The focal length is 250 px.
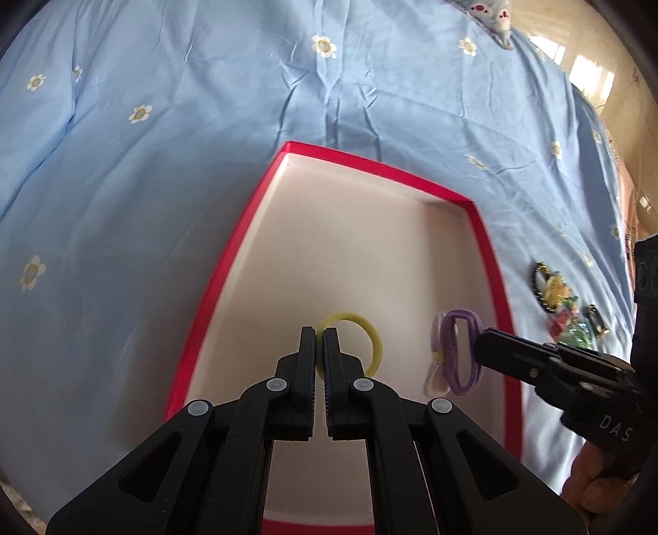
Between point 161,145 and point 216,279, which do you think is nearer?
point 216,279

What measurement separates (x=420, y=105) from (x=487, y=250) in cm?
32.4

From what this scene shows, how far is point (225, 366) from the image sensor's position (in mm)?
131

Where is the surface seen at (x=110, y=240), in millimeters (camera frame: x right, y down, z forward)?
(-190, -28, 174)

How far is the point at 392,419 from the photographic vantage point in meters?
0.061

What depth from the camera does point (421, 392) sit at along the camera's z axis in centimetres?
14.0

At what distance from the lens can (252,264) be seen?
0.565ft

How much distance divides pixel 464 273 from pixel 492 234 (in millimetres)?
102

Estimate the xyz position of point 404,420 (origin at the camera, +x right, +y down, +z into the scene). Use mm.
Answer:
(25, 43, 60)

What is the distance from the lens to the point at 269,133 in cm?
31.4

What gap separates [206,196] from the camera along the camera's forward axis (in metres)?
0.209

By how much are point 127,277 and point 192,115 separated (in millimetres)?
293

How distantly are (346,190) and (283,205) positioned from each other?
0.066 m

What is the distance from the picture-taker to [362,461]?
0.112m

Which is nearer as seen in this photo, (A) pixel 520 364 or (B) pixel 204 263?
(A) pixel 520 364

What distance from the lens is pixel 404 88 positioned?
0.350m
